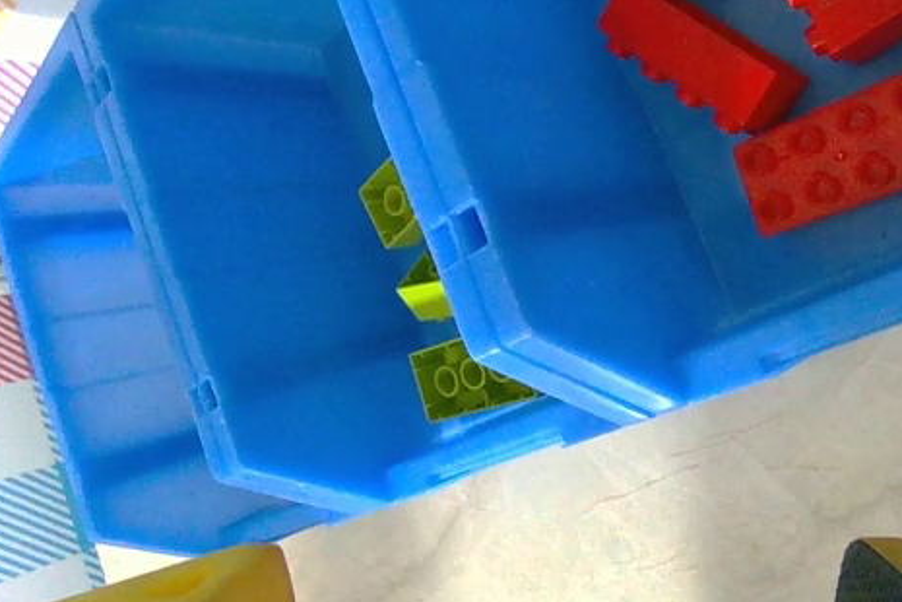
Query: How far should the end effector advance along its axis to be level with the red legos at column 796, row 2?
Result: Approximately 16.8 cm
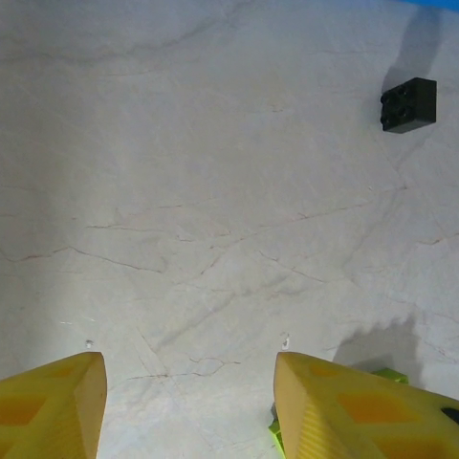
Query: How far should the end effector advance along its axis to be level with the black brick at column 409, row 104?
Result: Approximately 21.7 cm
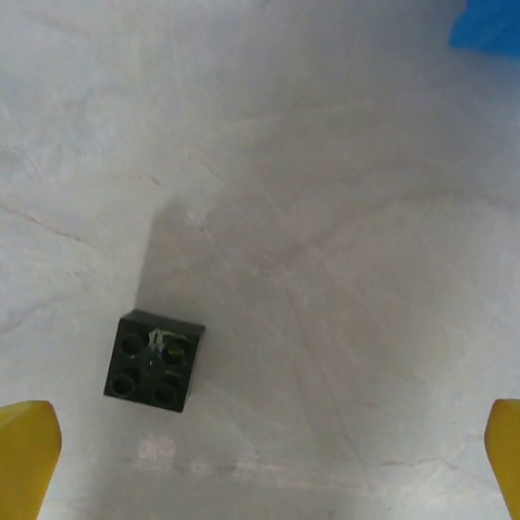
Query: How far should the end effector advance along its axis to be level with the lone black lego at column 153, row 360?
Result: Approximately 6.4 cm
